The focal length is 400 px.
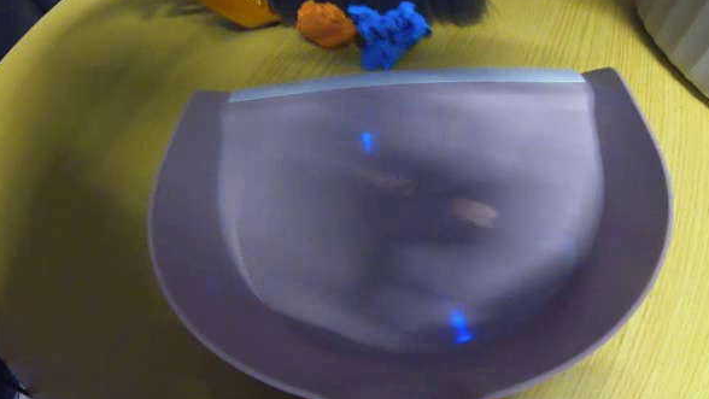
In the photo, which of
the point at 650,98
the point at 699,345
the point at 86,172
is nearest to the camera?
the point at 699,345

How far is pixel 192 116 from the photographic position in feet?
0.545

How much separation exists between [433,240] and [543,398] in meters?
0.085

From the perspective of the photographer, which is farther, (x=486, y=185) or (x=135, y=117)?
(x=135, y=117)

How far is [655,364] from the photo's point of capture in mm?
109

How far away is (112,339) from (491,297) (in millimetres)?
191

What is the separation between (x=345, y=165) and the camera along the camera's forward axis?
162 mm

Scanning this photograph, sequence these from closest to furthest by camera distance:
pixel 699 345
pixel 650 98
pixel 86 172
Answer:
pixel 699 345 → pixel 650 98 → pixel 86 172

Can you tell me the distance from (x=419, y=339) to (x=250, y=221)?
3.52 inches

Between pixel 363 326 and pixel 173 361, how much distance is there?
9.7 cm

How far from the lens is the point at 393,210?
15.3 cm

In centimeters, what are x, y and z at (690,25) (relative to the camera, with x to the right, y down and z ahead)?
(17.0, -10.9, 12.3)

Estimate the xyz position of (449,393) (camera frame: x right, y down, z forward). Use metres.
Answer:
(0.028, 0.068, 0.103)

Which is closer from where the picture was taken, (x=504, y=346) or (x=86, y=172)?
(x=504, y=346)

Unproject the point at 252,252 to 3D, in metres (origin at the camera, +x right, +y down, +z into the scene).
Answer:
(-0.044, 0.025, 0.159)

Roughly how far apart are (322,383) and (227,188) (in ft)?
0.341

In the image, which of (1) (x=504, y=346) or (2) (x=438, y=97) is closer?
(1) (x=504, y=346)

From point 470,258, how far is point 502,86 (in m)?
0.084

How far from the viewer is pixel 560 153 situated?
0.144 m

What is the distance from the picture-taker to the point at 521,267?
0.136 meters

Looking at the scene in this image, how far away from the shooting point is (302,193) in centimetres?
16.3

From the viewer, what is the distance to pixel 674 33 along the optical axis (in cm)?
13.8

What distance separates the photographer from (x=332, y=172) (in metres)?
0.163
